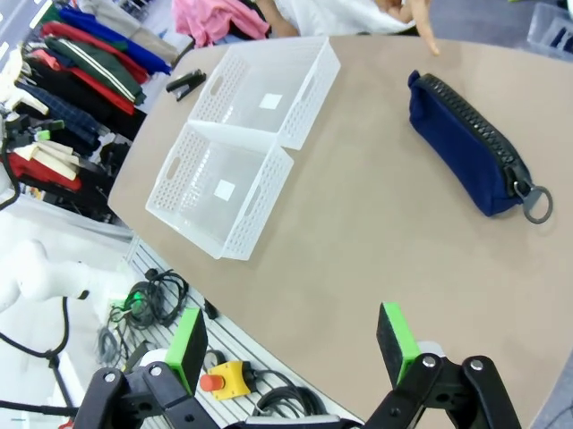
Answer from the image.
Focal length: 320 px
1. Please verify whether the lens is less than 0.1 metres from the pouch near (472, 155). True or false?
False
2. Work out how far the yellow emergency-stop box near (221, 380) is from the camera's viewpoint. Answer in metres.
Depth: 0.596 metres.
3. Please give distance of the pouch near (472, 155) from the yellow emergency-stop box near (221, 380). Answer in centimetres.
59.2 centimetres
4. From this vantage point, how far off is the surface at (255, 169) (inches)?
About 24.0 inches from the camera.
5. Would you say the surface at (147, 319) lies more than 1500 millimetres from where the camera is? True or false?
False
